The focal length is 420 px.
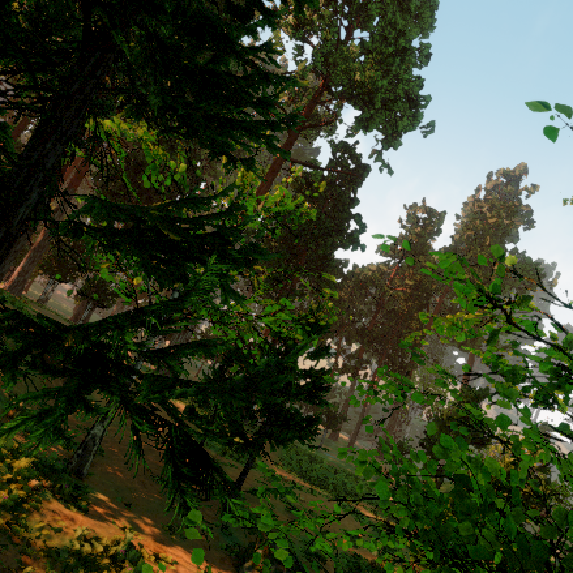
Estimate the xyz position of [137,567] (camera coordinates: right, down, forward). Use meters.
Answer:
(-3.11, 5.88, 8.37)

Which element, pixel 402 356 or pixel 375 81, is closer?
pixel 375 81

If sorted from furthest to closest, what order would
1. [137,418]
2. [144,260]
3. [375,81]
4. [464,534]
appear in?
1. [375,81]
2. [144,260]
3. [137,418]
4. [464,534]

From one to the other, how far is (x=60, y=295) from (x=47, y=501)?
2829 inches

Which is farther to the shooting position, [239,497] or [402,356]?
[402,356]

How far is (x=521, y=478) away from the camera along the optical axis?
11.7 feet

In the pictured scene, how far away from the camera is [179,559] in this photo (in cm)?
1032

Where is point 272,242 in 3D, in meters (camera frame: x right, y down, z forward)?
(-1.60, -4.71, 45.62)

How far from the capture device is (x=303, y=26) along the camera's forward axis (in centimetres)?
3512

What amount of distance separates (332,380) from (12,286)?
32.0m

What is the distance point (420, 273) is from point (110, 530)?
5597 cm

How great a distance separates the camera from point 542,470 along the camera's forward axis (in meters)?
28.7

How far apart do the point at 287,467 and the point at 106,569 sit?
22638 mm

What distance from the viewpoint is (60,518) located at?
8.94 metres

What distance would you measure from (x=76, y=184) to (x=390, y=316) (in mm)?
41622

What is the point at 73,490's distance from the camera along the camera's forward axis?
37.0 ft

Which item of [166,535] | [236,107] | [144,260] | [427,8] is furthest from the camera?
[427,8]

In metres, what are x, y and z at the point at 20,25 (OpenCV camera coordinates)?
(-3.66, -3.56, 5.83)

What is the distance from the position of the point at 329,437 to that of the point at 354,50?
44.2m

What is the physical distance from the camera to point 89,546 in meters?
8.54

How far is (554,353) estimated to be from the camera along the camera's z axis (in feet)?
23.8

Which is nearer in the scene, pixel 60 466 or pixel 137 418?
pixel 137 418

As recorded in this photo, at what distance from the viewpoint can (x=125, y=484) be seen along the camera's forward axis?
1386 centimetres
